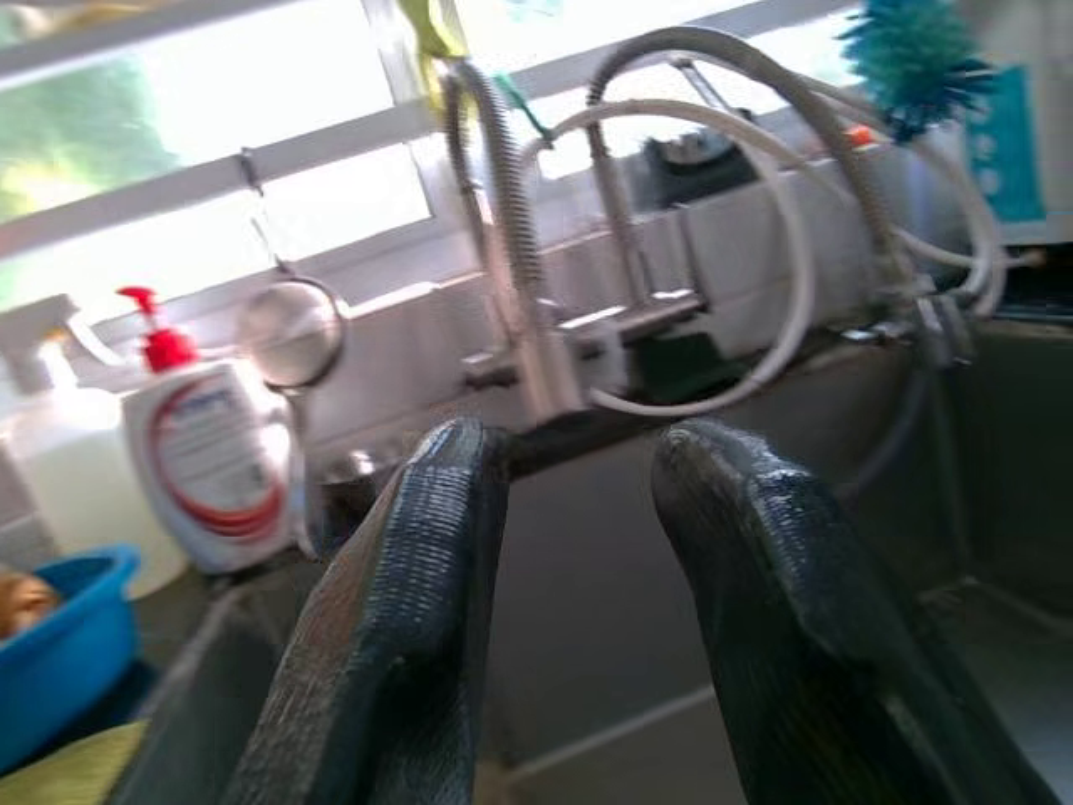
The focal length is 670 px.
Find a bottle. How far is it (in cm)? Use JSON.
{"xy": [69, 451], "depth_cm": 42.2}
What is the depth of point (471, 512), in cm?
7.2
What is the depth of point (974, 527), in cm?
50.8
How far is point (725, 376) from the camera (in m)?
0.47
